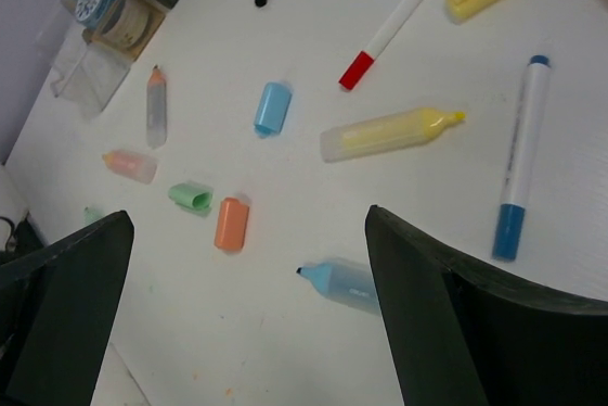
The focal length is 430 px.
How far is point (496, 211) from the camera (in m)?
0.252
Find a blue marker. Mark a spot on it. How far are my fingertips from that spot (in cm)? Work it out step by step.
Where the fingertips would meet: at (248, 218), depth ~ 14.9 cm
Blue marker: at (537, 78), depth ~ 25.2 cm
Ahead = object depth - fingertip depth = 25.2 - 14.9 = 10.3 cm
Right of the fingertips ~ 16.8 cm
Down from the fingertips ~ -6.9 cm
Distance = sqrt(ahead**2 + right**2 + down**2) = sqrt(10.3**2 + 16.8**2 + (-6.9)**2) = 20.9 cm
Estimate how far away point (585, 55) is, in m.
0.244
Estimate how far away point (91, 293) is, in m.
0.113
